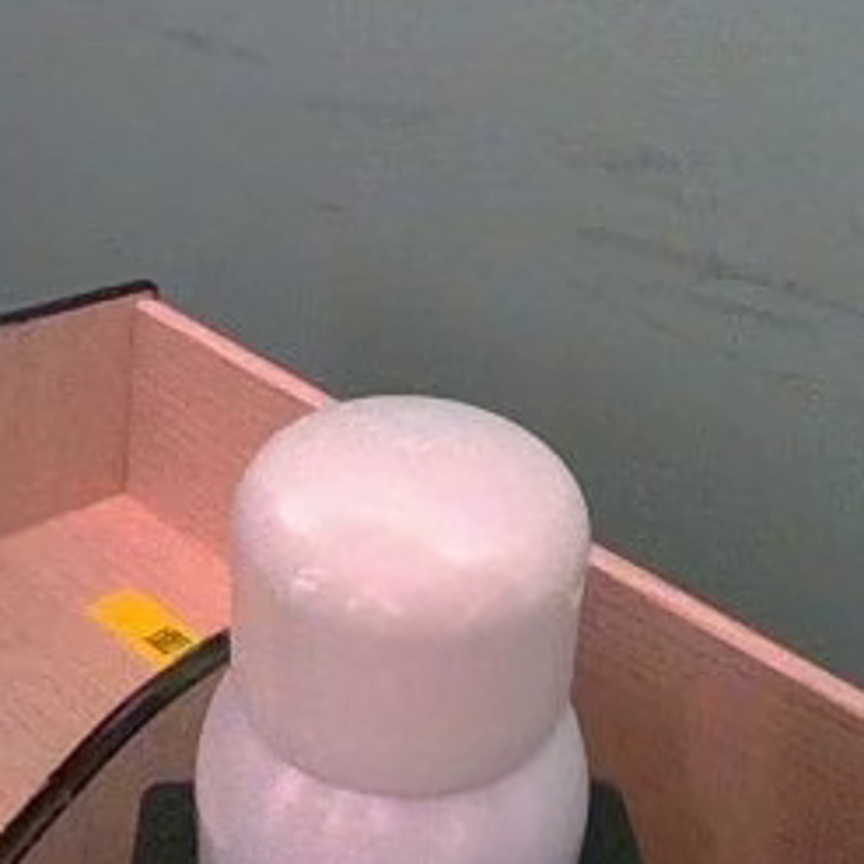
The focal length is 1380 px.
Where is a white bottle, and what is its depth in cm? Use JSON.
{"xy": [390, 774], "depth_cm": 12.5}
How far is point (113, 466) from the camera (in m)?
0.343
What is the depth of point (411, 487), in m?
0.122
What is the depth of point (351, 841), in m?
0.128
